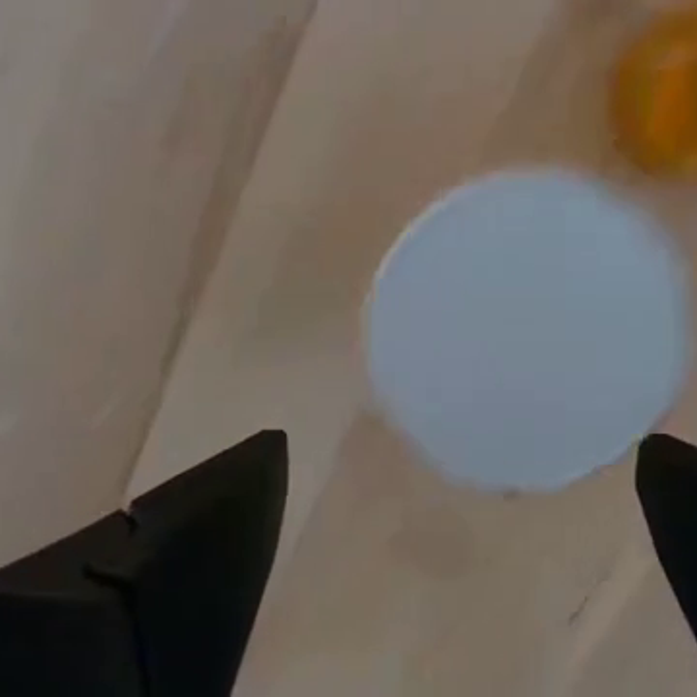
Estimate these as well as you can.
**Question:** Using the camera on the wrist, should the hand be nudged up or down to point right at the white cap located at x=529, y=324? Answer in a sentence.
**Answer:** Shift up.

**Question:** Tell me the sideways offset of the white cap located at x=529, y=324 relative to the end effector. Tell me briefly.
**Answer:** From here, 7mm right.

